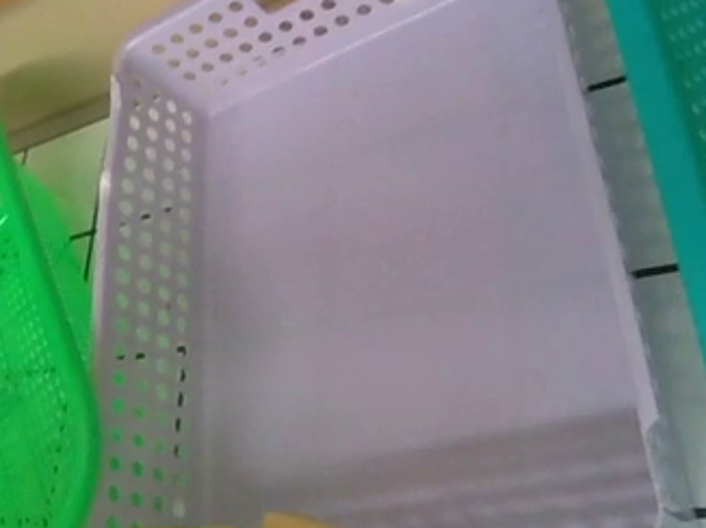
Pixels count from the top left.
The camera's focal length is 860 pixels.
Depth to the spot at pixel x=548, y=46, please. Report lengths in centimetres.
45.1
Say how far the spot at pixel x=646, y=53 is from the spot at pixel x=267, y=375. Report lengths in centimetres.
25.3
Give a pixel on the lilac basket, and its distance along the optical axis in centimetres.
x=403, y=267, 44.6 cm
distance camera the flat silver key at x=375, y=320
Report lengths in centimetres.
no flat silver key in this image
